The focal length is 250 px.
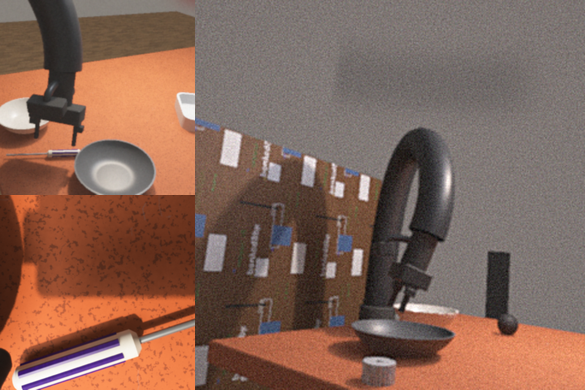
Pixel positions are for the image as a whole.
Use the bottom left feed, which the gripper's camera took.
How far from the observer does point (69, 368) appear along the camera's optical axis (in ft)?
0.407

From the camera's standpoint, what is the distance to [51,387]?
0.141 metres

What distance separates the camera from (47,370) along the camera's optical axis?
0.410ft

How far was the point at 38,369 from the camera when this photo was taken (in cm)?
12.5

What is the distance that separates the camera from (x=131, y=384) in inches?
5.50

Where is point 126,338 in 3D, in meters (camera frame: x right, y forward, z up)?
(0.015, 0.124, -0.023)

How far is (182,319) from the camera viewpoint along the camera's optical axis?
0.448 ft

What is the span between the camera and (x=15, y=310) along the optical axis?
0.138m

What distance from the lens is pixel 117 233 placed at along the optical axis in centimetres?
13.4

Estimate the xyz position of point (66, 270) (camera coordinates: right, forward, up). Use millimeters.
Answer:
(-17, 136, 12)

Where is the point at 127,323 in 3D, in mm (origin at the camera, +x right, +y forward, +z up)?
(17, 137, -18)

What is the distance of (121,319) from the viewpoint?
13.7 centimetres
